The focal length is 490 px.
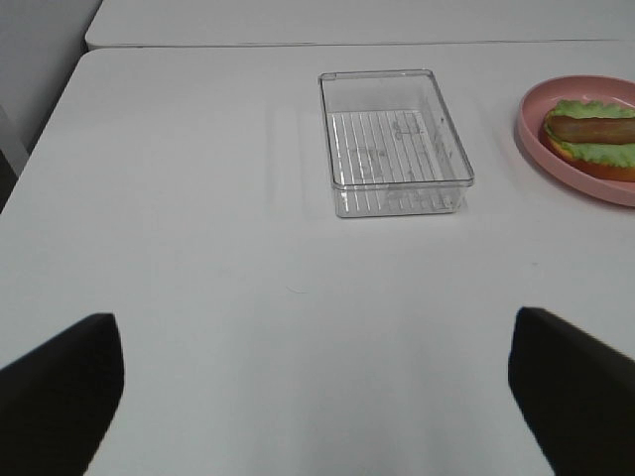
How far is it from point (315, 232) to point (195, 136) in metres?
0.20

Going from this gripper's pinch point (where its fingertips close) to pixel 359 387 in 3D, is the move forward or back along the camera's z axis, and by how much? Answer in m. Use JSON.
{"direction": "forward", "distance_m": 0.244}

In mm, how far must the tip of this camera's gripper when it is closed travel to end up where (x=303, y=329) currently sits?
284

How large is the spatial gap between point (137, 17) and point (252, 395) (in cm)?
61.7

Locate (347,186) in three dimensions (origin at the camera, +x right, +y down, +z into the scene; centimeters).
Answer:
(3.0, -2.7, 45.2)

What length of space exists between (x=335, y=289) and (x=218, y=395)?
129 millimetres

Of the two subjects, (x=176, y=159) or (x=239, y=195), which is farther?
(x=176, y=159)

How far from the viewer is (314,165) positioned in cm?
53.2

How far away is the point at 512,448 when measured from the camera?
336 mm

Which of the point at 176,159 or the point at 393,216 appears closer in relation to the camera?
the point at 393,216

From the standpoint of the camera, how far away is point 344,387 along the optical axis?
365 mm

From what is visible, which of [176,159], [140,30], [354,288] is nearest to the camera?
[354,288]

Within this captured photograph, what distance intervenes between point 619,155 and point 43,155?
1.989 feet

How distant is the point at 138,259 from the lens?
1.454 ft

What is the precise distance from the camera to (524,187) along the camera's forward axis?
51.2 centimetres

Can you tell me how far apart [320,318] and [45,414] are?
323mm

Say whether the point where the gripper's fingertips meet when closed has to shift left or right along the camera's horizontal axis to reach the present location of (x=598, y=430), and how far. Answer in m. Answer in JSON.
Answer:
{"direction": "right", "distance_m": 0.051}

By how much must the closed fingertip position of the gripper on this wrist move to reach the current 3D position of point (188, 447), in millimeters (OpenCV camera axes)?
(-87, 126, 215)

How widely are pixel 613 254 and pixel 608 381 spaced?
430mm

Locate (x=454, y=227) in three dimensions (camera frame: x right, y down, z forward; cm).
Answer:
(13.5, 1.1, 47.4)

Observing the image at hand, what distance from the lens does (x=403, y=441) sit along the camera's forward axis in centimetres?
33.9

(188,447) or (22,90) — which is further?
(22,90)

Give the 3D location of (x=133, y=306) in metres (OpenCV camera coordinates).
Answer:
(-0.152, 0.076, 0.410)

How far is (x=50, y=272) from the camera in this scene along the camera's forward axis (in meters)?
0.43

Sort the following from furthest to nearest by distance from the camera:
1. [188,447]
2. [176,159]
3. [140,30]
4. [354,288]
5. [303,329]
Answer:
[140,30]
[176,159]
[354,288]
[303,329]
[188,447]

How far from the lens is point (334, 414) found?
0.35m

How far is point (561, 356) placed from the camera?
10.0 centimetres
